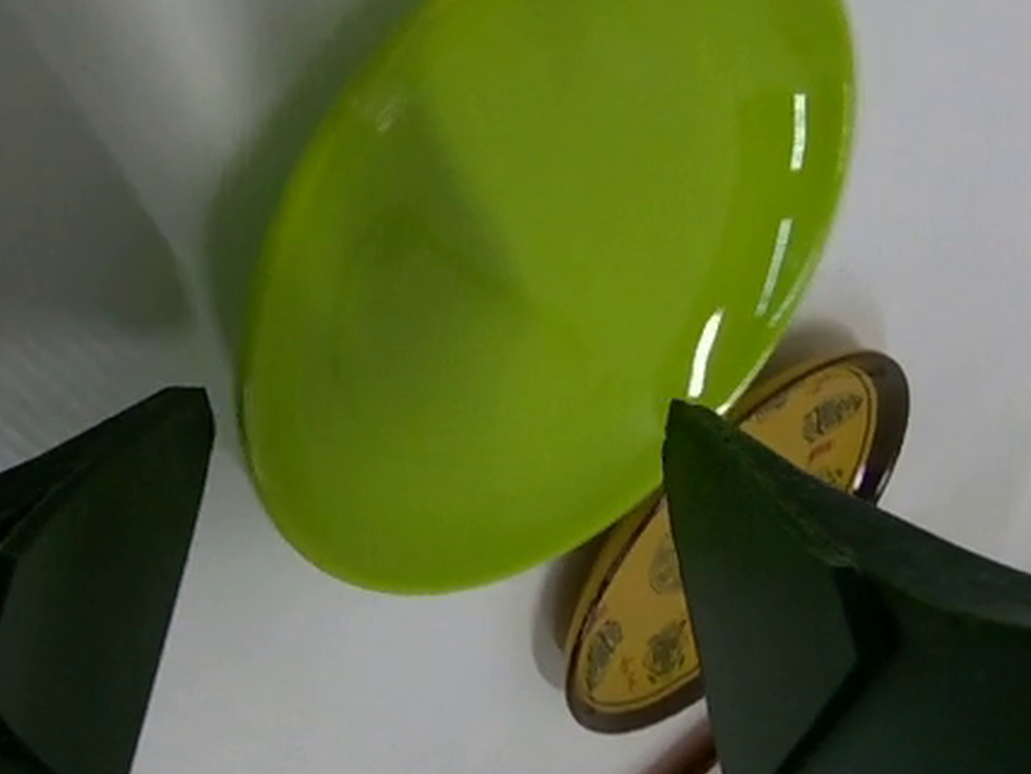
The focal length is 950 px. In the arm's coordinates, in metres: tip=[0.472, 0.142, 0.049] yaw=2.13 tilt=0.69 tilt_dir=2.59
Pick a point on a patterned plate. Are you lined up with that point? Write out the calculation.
Patterned plate: pixel (632, 635)
Spot straight below the gripper: (343, 334)
Gap right in the picture ≈ 0.098 m
Gap up in the picture ≈ -0.165 m
Picture right, in the arm's axes = (cos(yaw), sin(yaw)) = (cos(2.13), sin(2.13)) = (-0.531, 0.848)
Picture up, in the arm's axes = (-sin(yaw), cos(yaw)) = (-0.848, -0.531)
Move = gap right · picture right + gap up · picture up = 0.098 · (-0.531, 0.848) + (-0.165) · (-0.848, -0.531) = (0.088, 0.171) m
Target = tip + move = (0.472, 0.142) + (0.088, 0.171) = (0.560, 0.313) m
Distance to move = √(0.088² + 0.171²) = 0.192 m
Lined up (within 0.02 m)? 0.192 ≥ 0.02, so no
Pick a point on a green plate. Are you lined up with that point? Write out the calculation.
Green plate: pixel (538, 230)
Spot straight below the gripper: (343, 334)
Gap right in the picture ≈ 0.043 m
Gap up in the picture ≈ 0.007 m
Picture right, in the arm's axes = (cos(yaw), sin(yaw)) = (cos(2.13), sin(2.13)) = (-0.531, 0.848)
Picture up, in the arm's axes = (-sin(yaw), cos(yaw)) = (-0.848, -0.531)
Move = gap right · picture right + gap up · picture up = 0.043 · (-0.531, 0.848) + 0.007 · (-0.848, -0.531) = (-0.029, 0.033) m
Target = tip + move = (0.472, 0.142) + (-0.029, 0.033) = (0.443, 0.175) m
Distance to move = √((-0.029)² + 0.033²) = 0.044 m
Lined up (within 0.02 m)? 0.044 ≥ 0.02, so no
